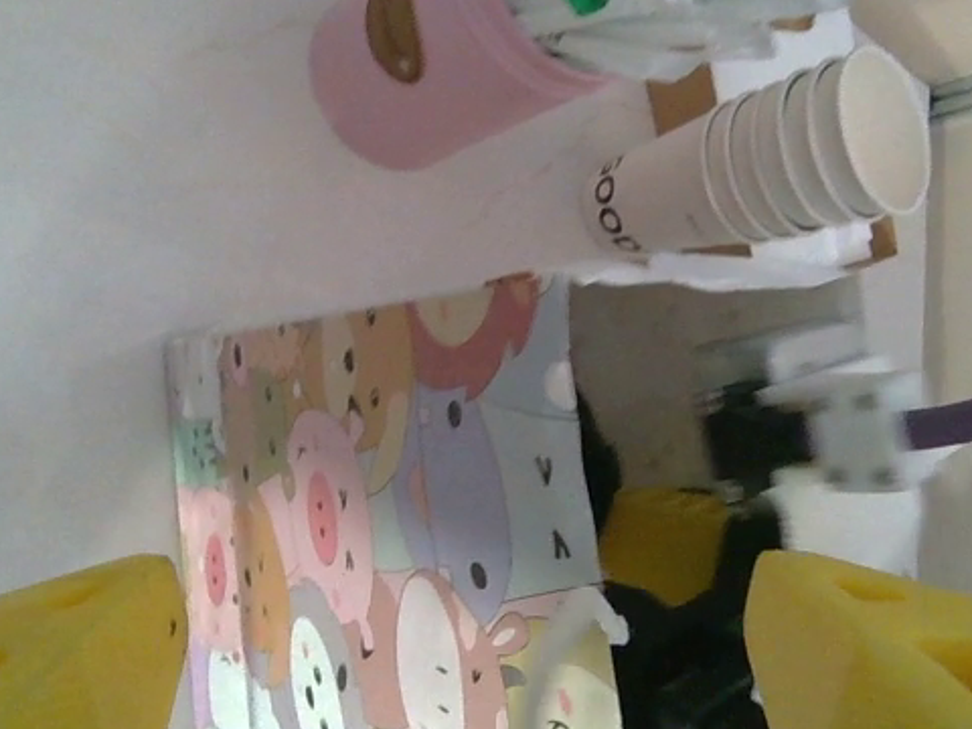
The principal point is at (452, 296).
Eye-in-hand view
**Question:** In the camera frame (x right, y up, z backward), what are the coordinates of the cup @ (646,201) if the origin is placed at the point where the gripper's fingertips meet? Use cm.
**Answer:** [11.8, 9.3, -39.8]

